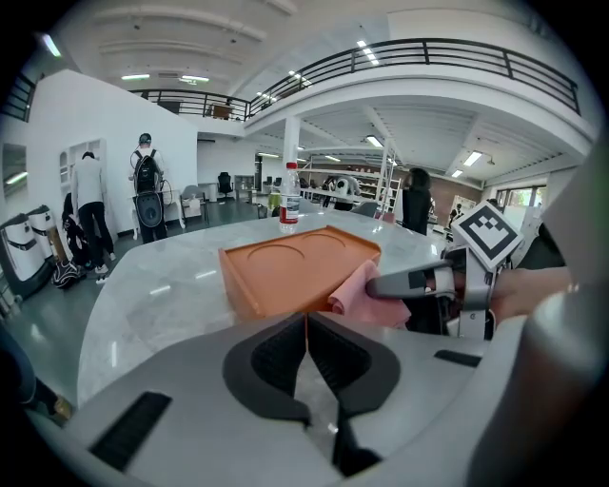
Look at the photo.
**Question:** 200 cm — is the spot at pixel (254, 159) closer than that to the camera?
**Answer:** No.

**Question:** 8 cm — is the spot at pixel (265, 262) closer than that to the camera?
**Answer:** No.

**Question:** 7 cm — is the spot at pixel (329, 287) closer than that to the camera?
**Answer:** No.

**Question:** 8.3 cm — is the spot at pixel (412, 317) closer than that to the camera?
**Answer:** No.

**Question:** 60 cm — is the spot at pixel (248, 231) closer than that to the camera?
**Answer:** Yes.

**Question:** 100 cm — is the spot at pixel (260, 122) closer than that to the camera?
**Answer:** No.

